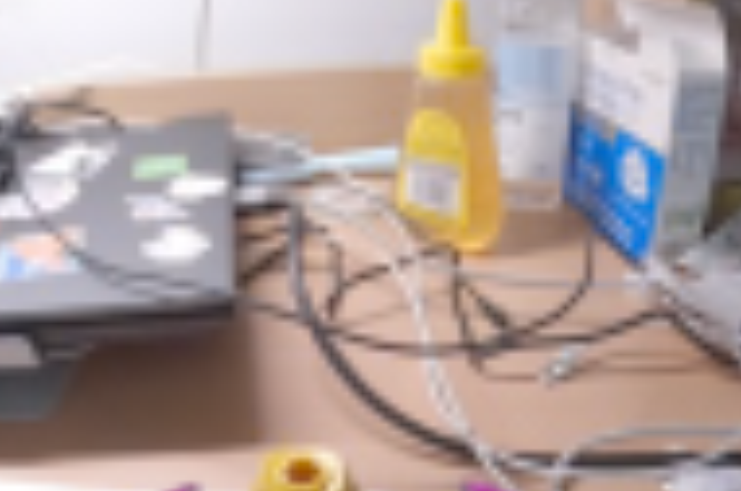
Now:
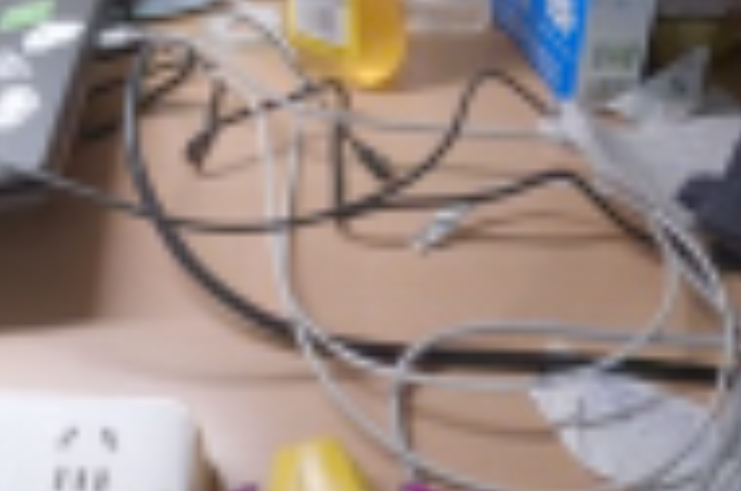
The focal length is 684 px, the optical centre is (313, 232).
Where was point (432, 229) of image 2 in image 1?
[555, 366]
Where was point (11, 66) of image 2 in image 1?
[162, 208]
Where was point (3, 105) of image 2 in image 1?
[170, 240]
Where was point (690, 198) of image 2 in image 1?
out of view
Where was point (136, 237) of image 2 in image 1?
[285, 374]
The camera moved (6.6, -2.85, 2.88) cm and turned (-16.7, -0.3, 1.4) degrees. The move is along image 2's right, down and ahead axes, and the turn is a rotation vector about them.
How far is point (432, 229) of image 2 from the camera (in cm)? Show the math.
In image 1: (555, 366)
Lens distortion: too large to triangulate
Depth ≈ 27.5 cm
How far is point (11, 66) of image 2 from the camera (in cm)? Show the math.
In image 1: (162, 208)
Lens distortion: too large to triangulate
Depth ≈ 28.8 cm
